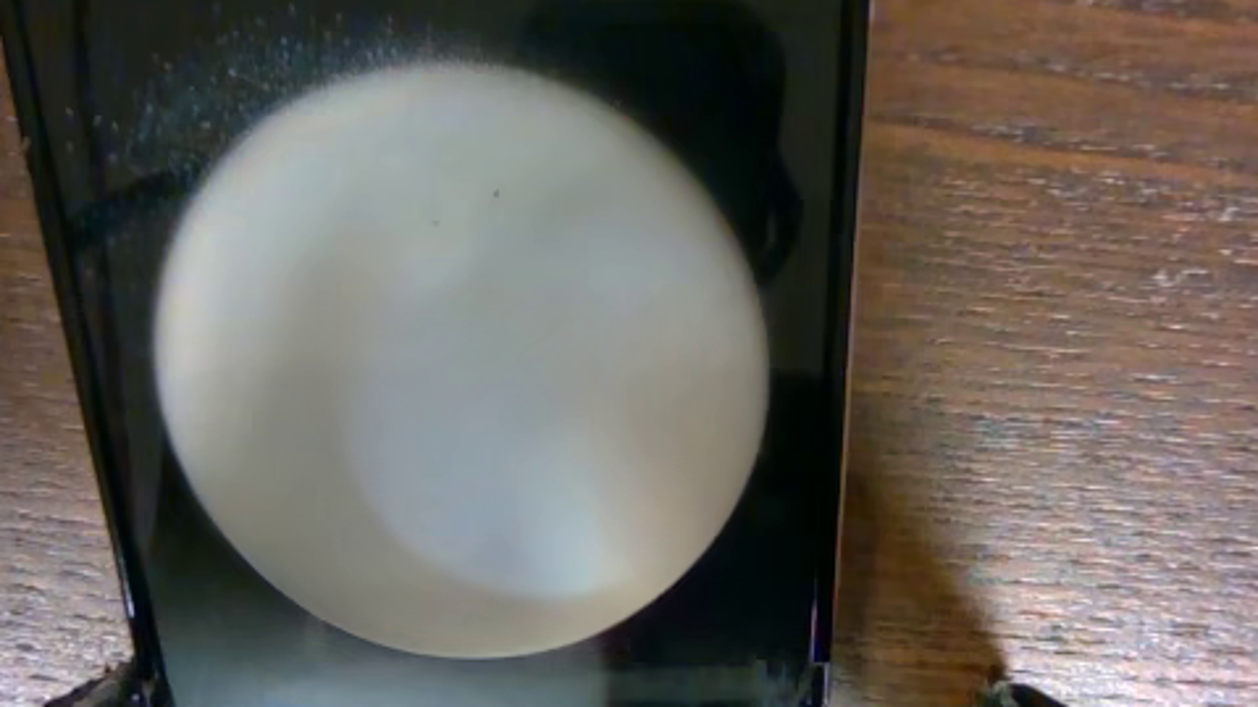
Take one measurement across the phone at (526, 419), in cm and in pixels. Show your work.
True size ≈ 7.5 cm
Edges: (85, 419), (844, 419)
Apparent size = 844 - 85 = 759 px
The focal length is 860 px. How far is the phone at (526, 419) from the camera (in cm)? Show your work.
Depth = focal length × true size / apparent size = 860 × 7.5 / 759 = 8.5 cm
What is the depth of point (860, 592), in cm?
9.4
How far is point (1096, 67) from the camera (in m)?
0.078
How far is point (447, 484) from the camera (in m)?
0.079
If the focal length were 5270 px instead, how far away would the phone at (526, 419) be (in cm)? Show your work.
Depth = focal length × true size / apparent size = 5270 × 7.5 / 759 = 52.1 cm
